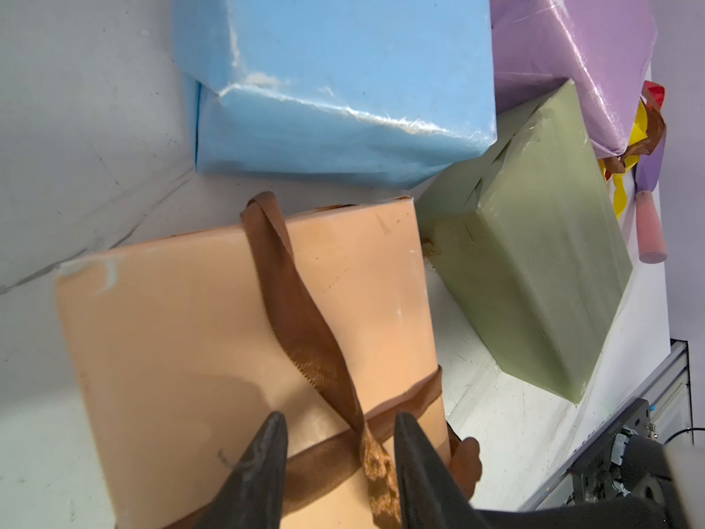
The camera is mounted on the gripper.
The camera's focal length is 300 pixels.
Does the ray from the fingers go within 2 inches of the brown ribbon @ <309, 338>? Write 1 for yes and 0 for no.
1
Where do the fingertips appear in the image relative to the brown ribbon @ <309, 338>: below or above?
below
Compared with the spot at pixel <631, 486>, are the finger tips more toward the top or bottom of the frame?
top
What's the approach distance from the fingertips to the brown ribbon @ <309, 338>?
~1.7 centimetres
